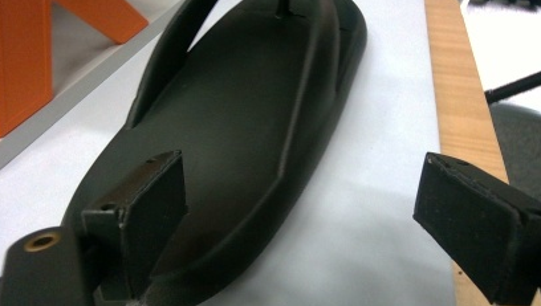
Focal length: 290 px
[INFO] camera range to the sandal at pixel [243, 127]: 15 cm.
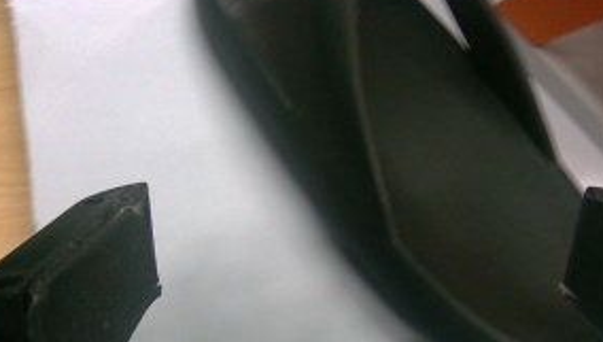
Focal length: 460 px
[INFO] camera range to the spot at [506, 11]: 26 cm.
